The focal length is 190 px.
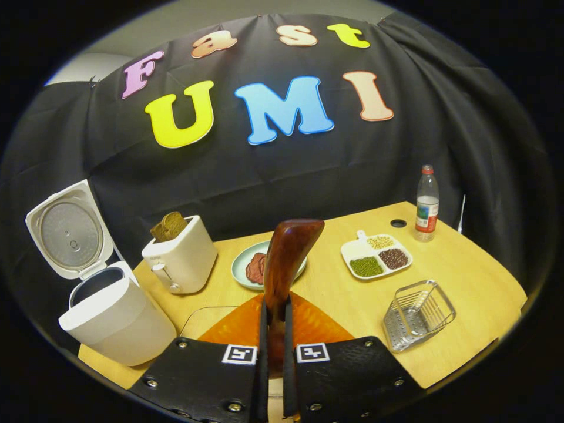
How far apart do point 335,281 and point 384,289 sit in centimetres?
11.4

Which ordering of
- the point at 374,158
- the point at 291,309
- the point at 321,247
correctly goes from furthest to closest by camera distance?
the point at 374,158 > the point at 321,247 > the point at 291,309

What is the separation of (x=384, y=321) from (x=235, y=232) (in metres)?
0.715

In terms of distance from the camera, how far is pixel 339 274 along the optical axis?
1.328 ft

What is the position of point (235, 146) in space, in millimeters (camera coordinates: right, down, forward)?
(-184, -294, 695)

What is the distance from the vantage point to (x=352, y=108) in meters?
0.626

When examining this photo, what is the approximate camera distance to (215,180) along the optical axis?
0.741 m

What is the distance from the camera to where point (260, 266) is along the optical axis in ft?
1.552

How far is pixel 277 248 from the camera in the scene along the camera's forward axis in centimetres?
9.7

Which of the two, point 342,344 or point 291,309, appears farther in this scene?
point 291,309

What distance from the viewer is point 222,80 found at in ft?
1.929

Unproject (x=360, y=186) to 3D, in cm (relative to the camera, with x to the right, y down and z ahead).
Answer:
(33.0, -11.9, 73.8)

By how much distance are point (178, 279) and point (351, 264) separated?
430 millimetres

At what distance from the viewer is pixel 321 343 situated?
65mm

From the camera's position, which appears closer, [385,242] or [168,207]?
[385,242]

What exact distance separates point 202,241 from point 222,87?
70.0 cm

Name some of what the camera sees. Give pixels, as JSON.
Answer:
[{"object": "table", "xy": [461, 276]}]

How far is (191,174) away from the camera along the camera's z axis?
0.723 m
